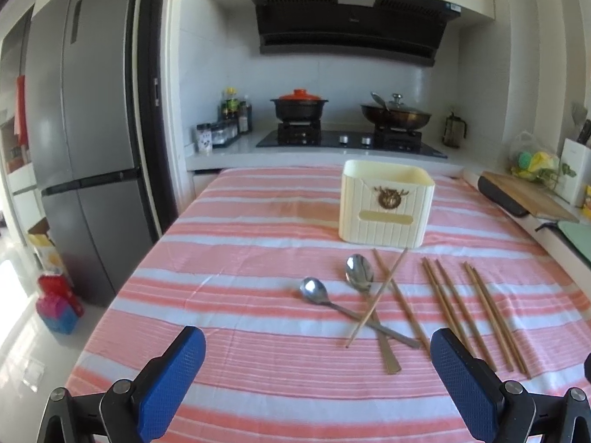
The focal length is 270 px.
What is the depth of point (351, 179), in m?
0.422
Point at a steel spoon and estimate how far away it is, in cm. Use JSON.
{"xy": [313, 290], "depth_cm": 35.0}
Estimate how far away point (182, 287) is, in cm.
36.8
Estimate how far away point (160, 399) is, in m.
0.067
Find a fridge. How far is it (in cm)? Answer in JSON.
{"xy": [130, 204], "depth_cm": 86.5}
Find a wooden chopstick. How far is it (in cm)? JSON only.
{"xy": [416, 327], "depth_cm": 31.4}
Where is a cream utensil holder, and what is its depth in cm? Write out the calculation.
Pixel: (385, 198)
Edge pixels: (340, 199), (430, 209)
Apparent size = sqrt((430 - 340)^2 + (209 - 199)^2) = 91 px
Physical size ≈ 15.7 cm
Depth = focal length * physical size / apparent size = 270 * 15.7 / 91 = 46.6 cm
